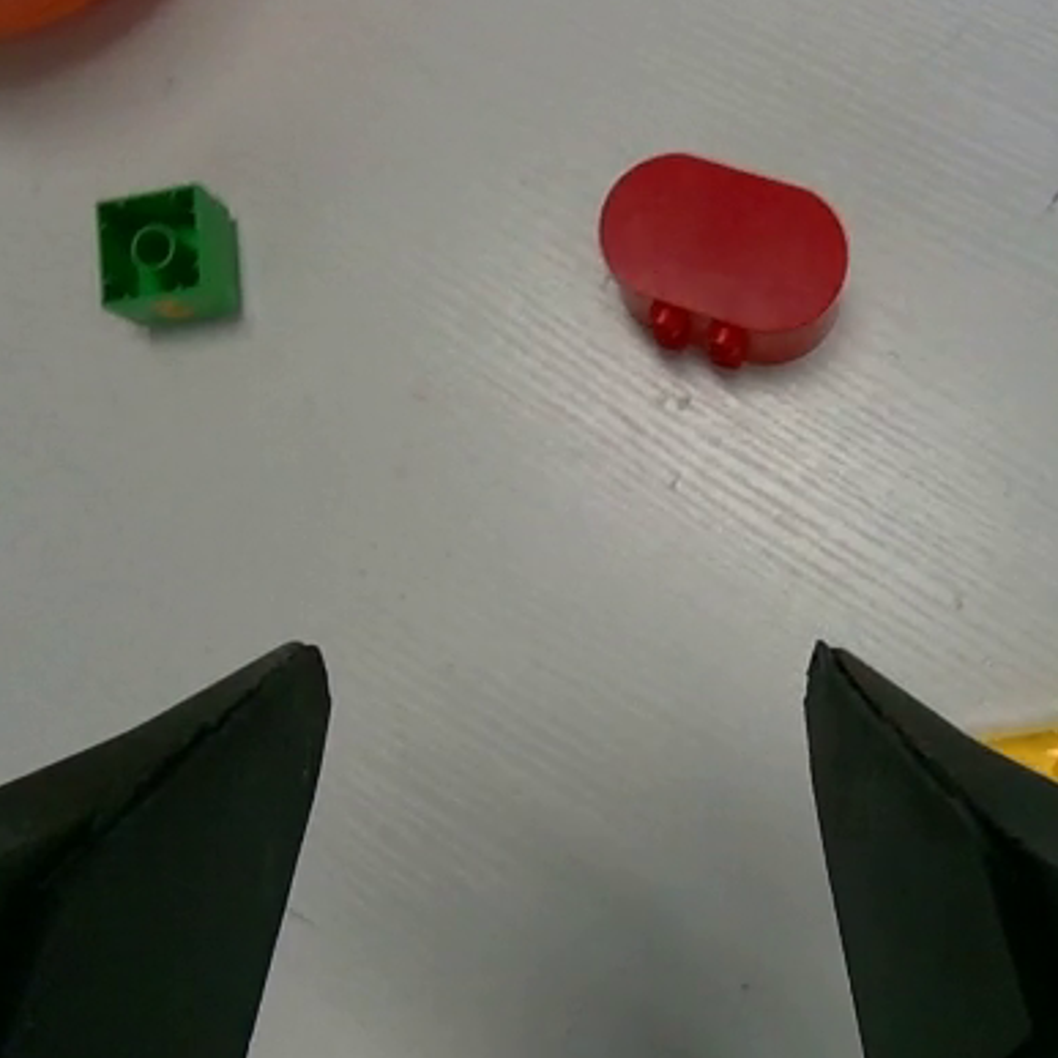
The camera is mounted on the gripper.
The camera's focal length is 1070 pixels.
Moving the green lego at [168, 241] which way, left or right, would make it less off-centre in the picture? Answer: Right
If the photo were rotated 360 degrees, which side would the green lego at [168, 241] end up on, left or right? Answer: Left
